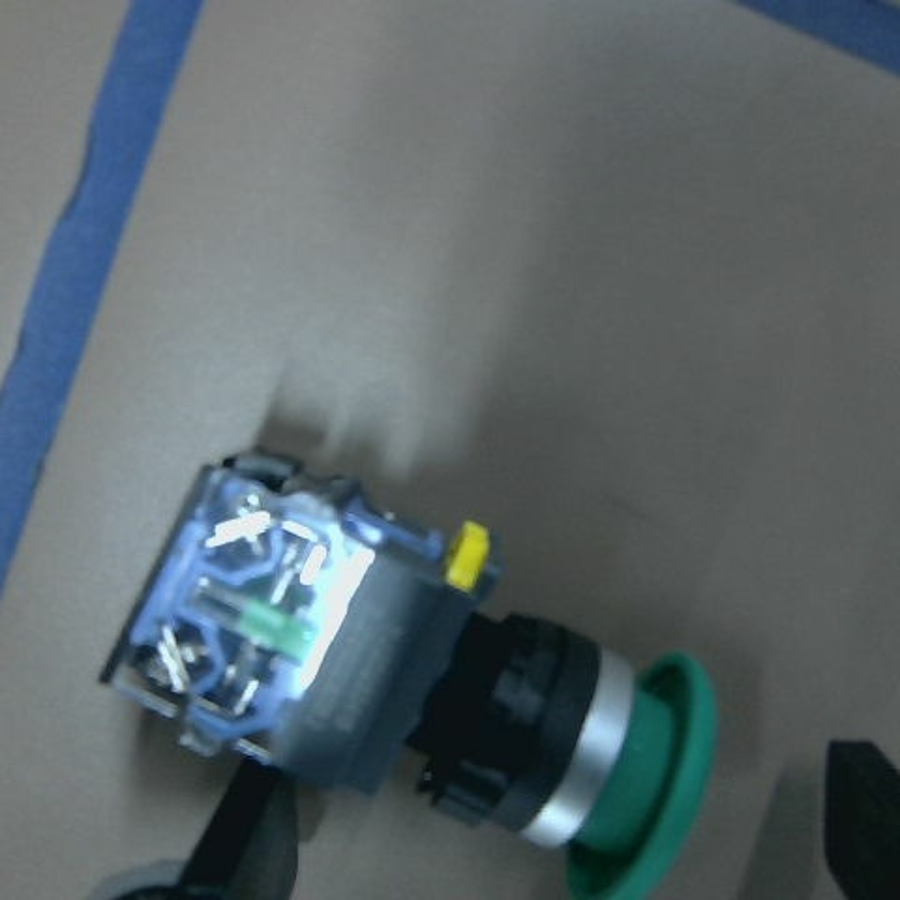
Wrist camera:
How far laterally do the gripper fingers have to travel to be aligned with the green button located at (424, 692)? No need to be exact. Close to 2 cm left.
